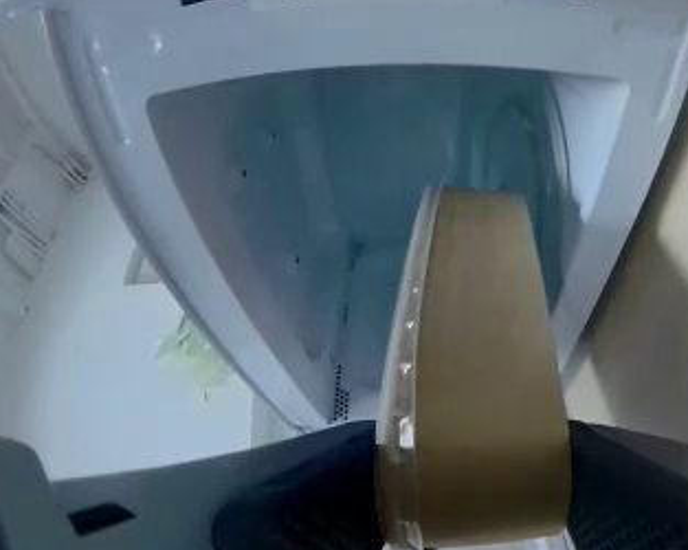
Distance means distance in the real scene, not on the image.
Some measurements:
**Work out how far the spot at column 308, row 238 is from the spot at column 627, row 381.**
About 32.8 centimetres

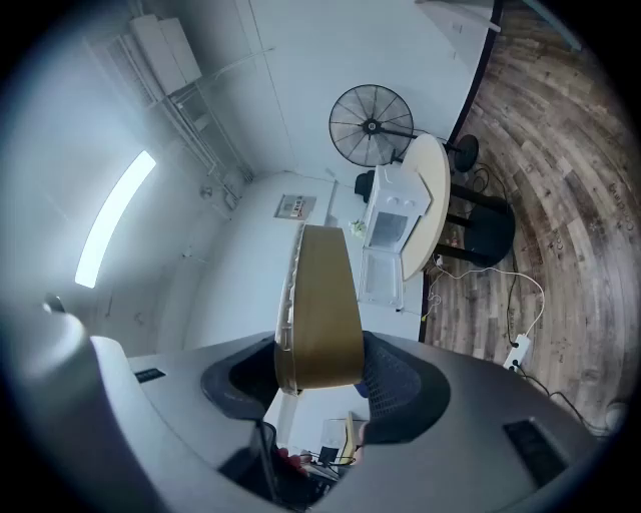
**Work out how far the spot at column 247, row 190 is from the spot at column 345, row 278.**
About 282.8 centimetres

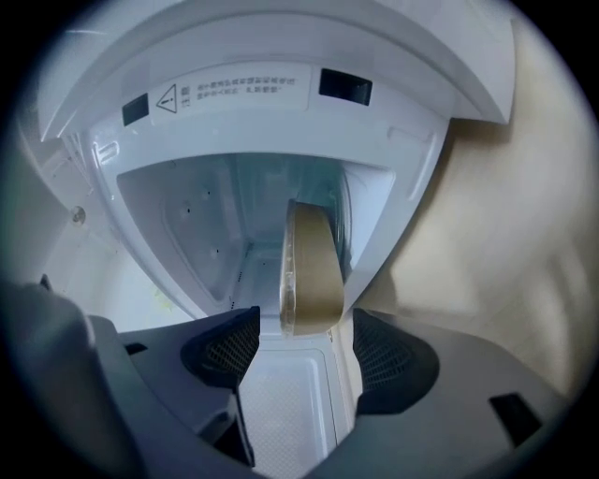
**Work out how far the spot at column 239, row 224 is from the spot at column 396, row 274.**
About 35.1 centimetres

